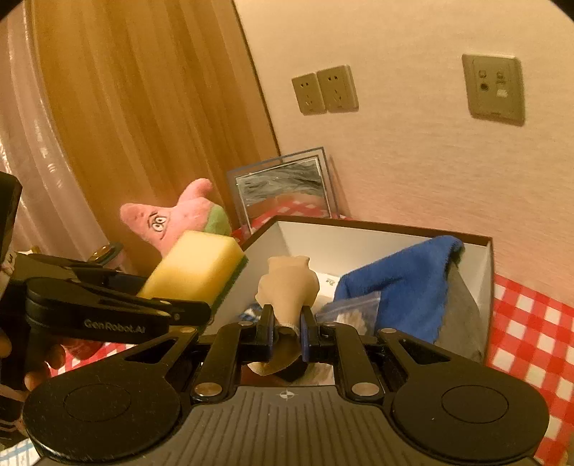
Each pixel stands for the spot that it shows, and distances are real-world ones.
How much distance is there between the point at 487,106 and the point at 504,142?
0.169ft

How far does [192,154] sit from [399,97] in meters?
0.460

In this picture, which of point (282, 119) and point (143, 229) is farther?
point (282, 119)

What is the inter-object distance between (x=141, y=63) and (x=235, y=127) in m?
0.291

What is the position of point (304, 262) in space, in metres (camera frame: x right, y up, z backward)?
(0.011, -0.008, -0.166)

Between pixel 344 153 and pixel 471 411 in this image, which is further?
pixel 344 153

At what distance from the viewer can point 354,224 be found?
364 millimetres

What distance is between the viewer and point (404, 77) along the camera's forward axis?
1.038 ft

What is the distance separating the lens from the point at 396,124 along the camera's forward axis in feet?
1.250

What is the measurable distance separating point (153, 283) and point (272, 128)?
581mm

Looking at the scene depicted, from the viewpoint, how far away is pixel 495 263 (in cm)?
33.5

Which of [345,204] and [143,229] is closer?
[143,229]

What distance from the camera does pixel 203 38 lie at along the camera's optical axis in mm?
474

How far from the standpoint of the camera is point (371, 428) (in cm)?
4.3

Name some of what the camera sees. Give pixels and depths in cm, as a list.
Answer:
- box [489, 273]: 23.0 cm
- beige cloth [289, 286]: 14.6 cm
- blue cloth [402, 283]: 29.6 cm

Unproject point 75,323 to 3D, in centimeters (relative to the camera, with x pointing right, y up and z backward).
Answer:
(-10.8, -3.9, -10.2)

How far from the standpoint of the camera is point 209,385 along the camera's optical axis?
0.057 meters

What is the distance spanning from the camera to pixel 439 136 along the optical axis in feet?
1.074
